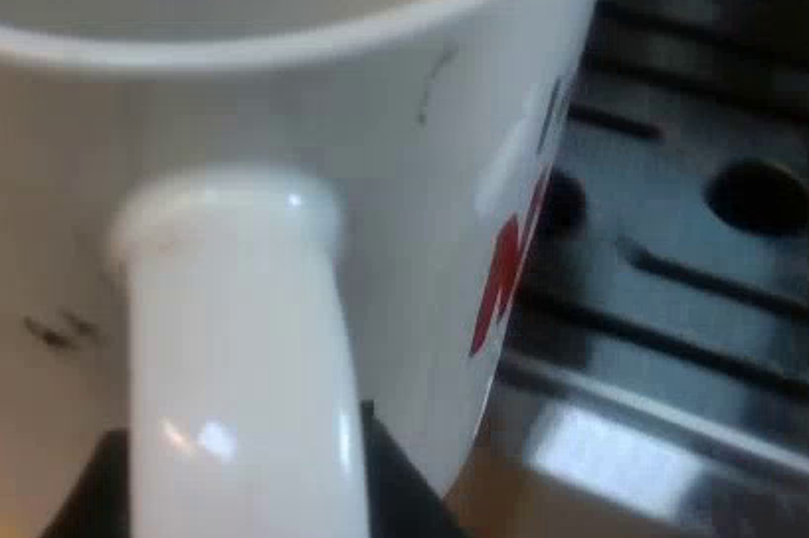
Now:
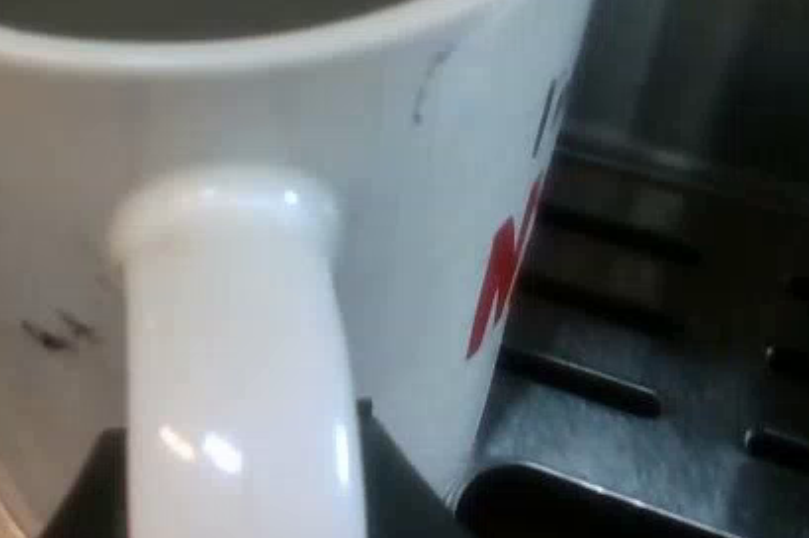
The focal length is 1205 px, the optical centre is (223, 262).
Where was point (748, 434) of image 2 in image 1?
hidden
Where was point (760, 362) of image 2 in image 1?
hidden
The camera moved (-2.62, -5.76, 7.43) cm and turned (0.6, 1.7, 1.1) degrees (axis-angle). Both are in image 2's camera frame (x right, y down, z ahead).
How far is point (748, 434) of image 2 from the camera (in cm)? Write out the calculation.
Same point in image 1: hidden, so can't triangulate
Depth ≈ 17.8 cm
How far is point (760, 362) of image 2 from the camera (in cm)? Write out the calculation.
Same point in image 1: hidden, so can't triangulate
Depth ≈ 18.6 cm
